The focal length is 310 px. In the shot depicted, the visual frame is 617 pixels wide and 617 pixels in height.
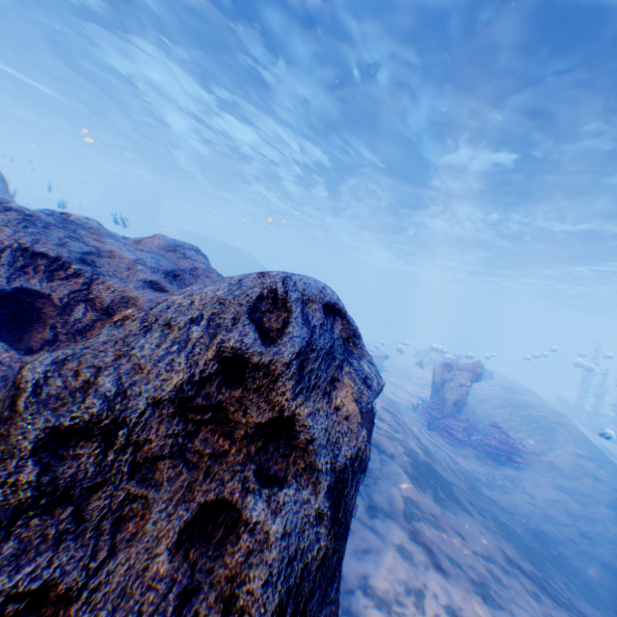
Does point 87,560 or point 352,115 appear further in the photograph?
point 352,115

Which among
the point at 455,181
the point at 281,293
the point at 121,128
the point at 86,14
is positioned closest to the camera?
the point at 281,293

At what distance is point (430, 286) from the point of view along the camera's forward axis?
6644cm

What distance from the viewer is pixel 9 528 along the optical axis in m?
1.03

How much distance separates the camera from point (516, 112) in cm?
1204

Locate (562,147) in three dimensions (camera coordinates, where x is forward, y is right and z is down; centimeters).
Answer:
(1320, 1087, -687)

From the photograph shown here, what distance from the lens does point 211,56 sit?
1419 cm

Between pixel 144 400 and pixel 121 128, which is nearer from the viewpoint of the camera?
pixel 144 400

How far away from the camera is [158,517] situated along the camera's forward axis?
124 cm

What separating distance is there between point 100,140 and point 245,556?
42.6m

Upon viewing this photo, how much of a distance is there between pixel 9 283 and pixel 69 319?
46 centimetres

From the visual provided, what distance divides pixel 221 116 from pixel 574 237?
25145mm

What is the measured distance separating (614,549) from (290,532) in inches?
370

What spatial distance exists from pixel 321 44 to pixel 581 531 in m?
16.7

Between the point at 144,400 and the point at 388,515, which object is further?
the point at 388,515

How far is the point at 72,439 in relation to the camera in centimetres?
121

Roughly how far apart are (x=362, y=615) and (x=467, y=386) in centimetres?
1109

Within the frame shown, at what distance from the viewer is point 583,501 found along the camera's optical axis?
25.7 ft

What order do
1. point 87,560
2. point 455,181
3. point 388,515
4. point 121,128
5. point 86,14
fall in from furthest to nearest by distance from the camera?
point 121,128
point 455,181
point 86,14
point 388,515
point 87,560

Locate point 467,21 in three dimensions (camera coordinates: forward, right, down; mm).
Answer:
(9203, 4731, -8556)

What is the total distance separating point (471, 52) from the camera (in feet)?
33.2

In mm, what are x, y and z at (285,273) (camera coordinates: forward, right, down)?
(1854, -136, -212)

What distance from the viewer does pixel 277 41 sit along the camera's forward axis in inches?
479
